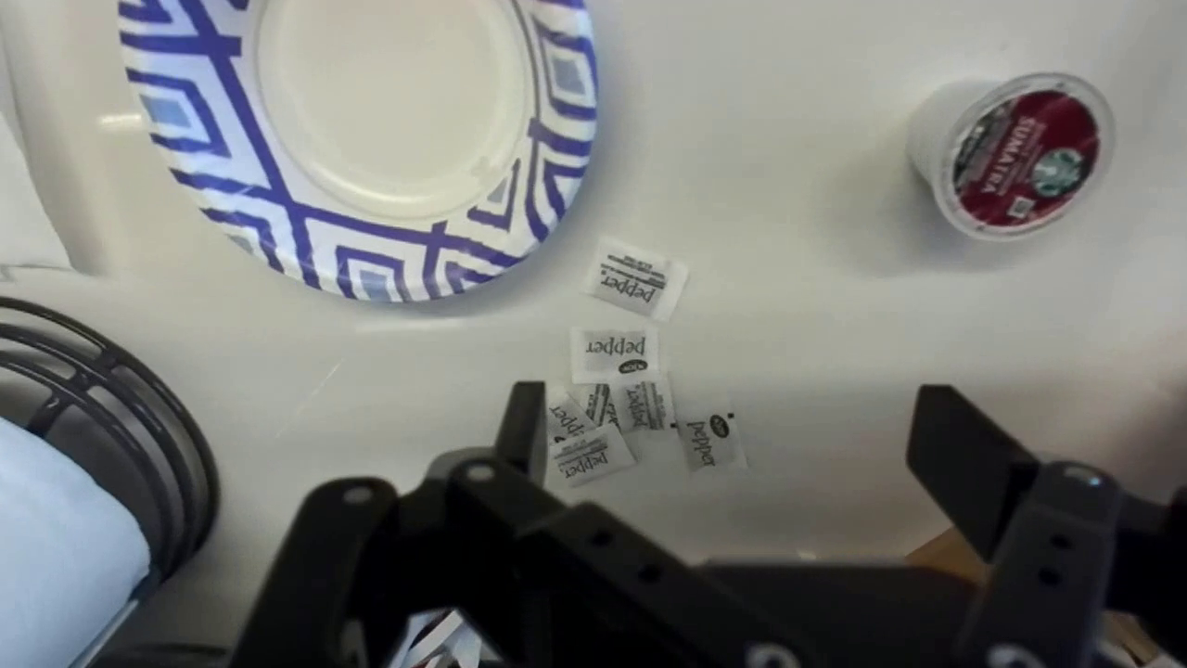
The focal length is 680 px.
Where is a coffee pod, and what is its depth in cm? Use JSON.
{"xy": [1015, 167], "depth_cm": 20.5}
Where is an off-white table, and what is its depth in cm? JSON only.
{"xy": [797, 316], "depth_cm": 27.9}
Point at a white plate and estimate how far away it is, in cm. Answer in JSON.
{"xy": [399, 103], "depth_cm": 24.8}
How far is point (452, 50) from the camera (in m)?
0.237
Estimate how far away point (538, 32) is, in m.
0.215
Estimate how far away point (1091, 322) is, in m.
0.272
